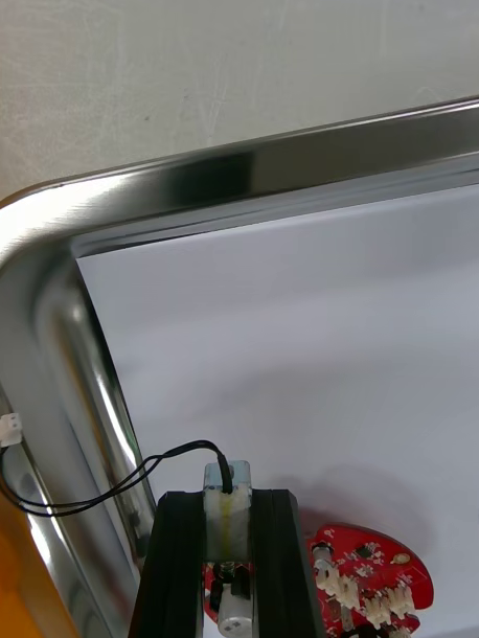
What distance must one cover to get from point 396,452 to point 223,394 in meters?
0.070

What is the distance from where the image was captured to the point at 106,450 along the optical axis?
0.449 ft

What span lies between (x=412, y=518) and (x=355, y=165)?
0.144 meters

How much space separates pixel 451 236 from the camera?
4.95 inches

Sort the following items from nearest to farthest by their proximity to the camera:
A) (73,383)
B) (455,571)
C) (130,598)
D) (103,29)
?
(103,29) < (73,383) < (130,598) < (455,571)

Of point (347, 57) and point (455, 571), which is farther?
point (455, 571)

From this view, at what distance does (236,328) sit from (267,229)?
0.106 ft

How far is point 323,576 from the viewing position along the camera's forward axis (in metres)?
0.151

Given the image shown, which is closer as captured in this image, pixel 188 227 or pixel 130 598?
pixel 188 227

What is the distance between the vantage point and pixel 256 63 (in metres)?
0.107

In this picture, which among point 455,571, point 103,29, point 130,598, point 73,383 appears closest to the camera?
point 103,29

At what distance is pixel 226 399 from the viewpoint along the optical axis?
0.139m

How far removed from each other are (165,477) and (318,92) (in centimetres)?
13.4

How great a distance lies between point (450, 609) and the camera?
188 mm

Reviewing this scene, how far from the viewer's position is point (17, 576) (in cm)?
15.4

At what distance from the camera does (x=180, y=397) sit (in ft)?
0.451

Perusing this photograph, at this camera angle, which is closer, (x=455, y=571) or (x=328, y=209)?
(x=328, y=209)

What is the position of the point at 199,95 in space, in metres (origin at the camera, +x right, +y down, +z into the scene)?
(-0.011, -0.060, 0.109)

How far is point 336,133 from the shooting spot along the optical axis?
0.086 metres

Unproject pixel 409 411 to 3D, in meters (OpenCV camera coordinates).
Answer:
(0.061, 0.033, 0.148)

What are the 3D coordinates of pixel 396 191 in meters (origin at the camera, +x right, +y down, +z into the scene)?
(0.045, -0.036, 0.117)

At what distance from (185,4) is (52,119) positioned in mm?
45

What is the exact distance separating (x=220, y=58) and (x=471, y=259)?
0.095 meters
